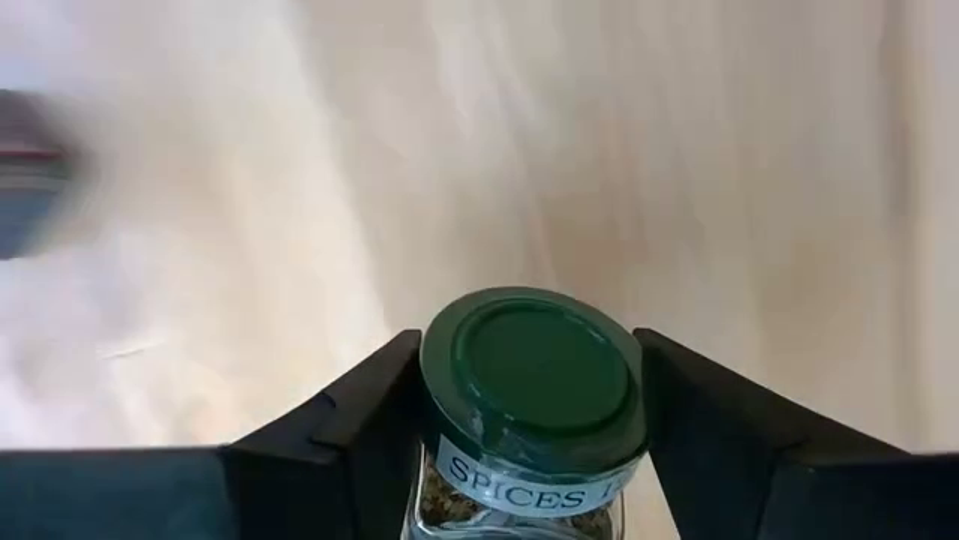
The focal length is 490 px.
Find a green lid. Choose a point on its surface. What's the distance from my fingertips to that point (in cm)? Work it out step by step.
Where the fingertips would meet: pixel (528, 359), depth ~ 11.0 cm
Green lid: pixel (531, 368), depth ~ 8.5 cm
Forward = object depth - fingertip depth = 8.5 - 11.0 = -2.5 cm
Right of the fingertips ~ -0.2 cm
Down from the fingertips ~ -0.3 cm
Straight-line distance = sqrt(forward**2 + right**2 + down**2) = sqrt((-2.5)**2 + (-0.2)**2 + (-0.3)**2) = 2.5 cm
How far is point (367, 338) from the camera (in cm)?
19.7
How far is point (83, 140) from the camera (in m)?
0.19
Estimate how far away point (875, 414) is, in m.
0.18
